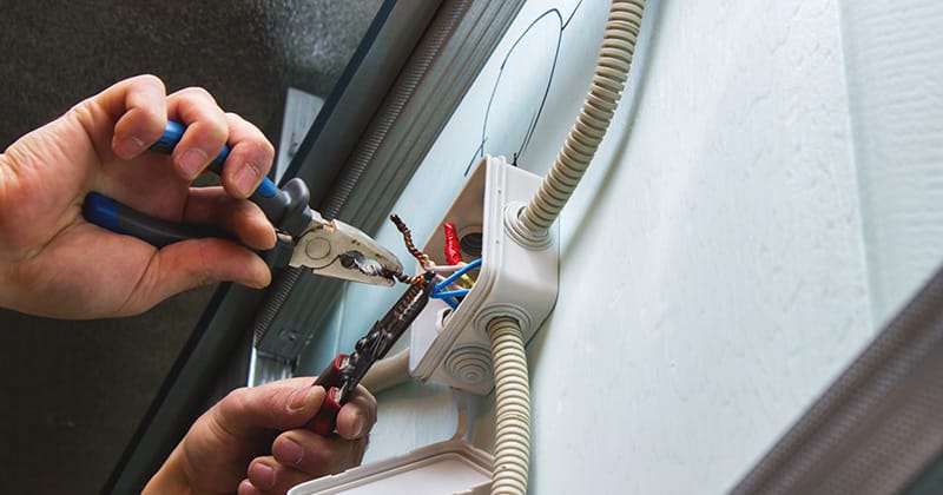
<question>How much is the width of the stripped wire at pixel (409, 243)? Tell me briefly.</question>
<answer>About 4 mm.</answer>
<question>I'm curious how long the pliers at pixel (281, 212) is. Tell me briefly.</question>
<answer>167 mm or so.</answer>
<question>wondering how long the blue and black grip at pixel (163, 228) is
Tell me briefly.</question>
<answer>Roughly 109 mm at its longest.</answer>
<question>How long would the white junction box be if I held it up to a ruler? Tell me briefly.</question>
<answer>Approximately 111 mm.</answer>
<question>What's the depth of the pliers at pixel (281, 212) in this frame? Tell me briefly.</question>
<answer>The pliers at pixel (281, 212) sits about 679 mm away.</answer>
